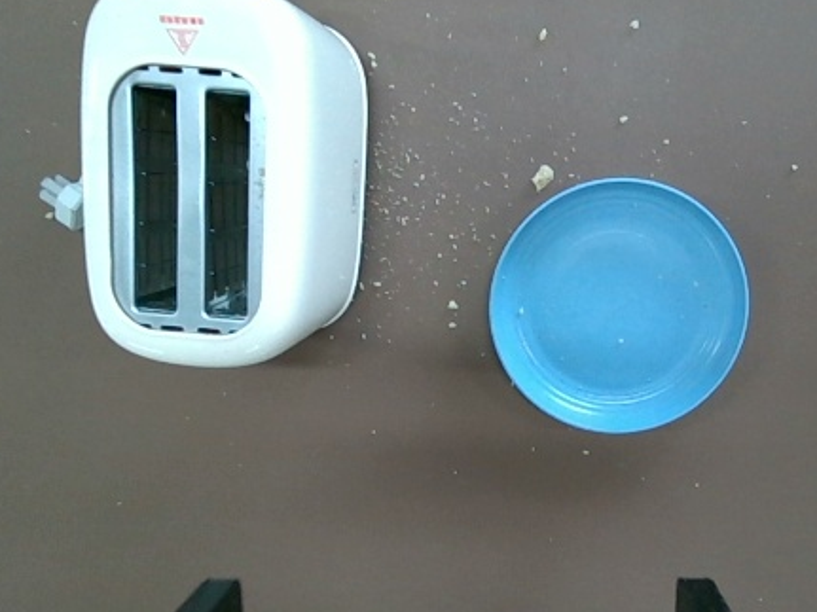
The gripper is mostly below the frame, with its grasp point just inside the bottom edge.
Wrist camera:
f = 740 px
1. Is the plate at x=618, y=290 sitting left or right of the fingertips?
Right!
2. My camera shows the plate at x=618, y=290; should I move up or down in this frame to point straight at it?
The gripper should go up.
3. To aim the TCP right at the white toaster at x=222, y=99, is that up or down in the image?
Direction: up.
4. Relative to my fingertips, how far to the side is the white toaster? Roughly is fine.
Should be 152mm to the left.
